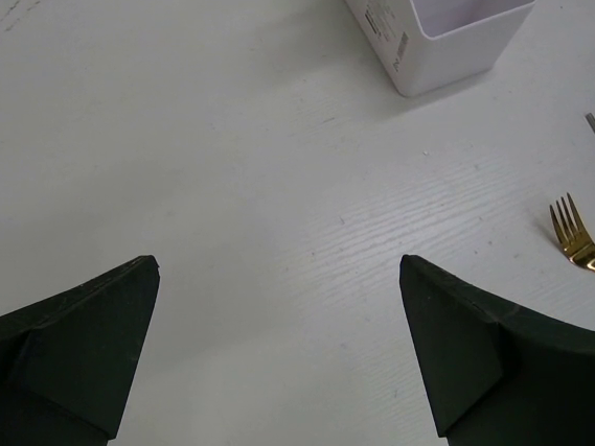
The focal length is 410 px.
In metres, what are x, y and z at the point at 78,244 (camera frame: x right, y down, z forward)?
(-0.168, 0.017, 0.310)

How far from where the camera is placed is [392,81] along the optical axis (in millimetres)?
349

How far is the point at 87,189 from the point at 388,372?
268 mm

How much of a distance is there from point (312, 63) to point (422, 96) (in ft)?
0.327

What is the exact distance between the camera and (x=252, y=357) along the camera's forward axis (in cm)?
28.2

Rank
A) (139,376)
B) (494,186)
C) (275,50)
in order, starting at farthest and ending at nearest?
1. (275,50)
2. (494,186)
3. (139,376)

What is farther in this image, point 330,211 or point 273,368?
point 330,211

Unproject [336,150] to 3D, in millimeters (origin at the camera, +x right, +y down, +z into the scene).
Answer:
(31, -58, 330)

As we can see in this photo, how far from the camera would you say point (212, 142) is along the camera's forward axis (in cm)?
33.5

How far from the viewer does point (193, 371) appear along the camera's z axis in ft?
0.920

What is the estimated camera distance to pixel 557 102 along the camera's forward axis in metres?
0.340

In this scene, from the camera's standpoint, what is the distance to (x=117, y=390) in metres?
0.117

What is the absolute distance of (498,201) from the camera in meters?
0.314

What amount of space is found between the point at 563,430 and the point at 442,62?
0.973 feet

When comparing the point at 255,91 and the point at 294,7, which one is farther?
the point at 294,7

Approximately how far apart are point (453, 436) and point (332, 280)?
195 mm

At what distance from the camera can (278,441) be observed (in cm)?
26.6

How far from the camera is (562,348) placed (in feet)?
0.210

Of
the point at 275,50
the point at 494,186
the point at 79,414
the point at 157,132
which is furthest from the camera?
the point at 275,50

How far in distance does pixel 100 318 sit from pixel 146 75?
1.001ft

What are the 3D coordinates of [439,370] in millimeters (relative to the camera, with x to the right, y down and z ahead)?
(39, 40, 112)

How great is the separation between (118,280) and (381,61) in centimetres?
30.8

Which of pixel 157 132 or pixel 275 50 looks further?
pixel 275 50
